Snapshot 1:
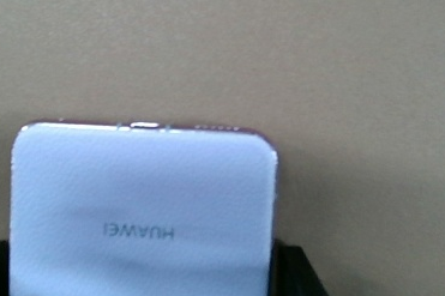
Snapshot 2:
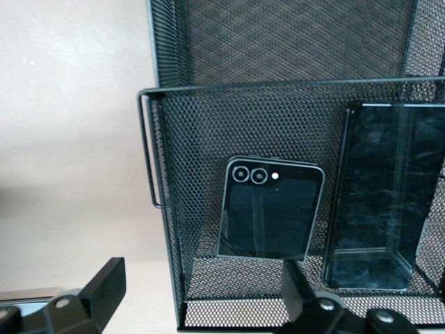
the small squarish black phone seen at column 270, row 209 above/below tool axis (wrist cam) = 2 centimetres up
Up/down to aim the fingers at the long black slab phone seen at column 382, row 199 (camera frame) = Up
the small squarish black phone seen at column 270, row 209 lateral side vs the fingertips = Right
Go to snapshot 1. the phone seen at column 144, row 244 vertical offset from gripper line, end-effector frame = 2 centimetres up
